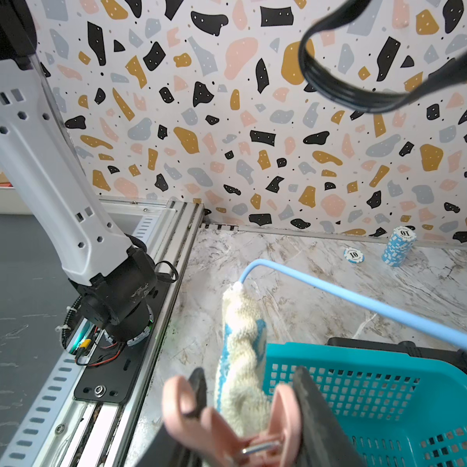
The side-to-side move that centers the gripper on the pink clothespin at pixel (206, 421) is 1.2 centimeters left.
